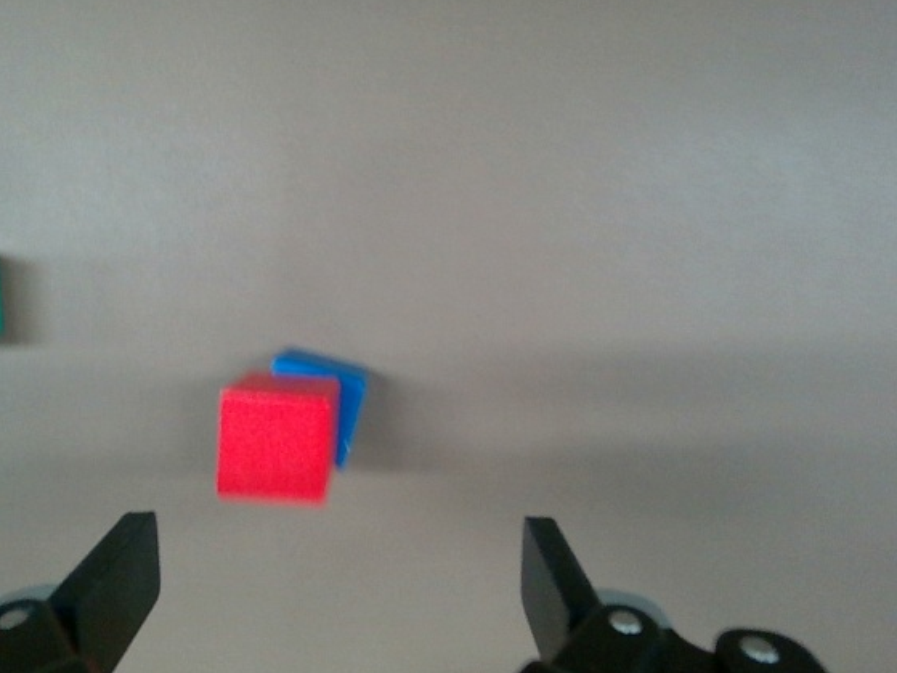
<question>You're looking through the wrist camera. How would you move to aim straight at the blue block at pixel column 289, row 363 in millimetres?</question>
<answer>left 41 and up 8</answer>
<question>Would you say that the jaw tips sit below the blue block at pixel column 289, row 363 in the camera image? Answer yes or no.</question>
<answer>yes</answer>
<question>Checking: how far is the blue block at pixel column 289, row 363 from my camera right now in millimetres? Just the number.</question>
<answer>337</answer>
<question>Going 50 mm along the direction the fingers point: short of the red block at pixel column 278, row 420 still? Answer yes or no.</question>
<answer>yes</answer>
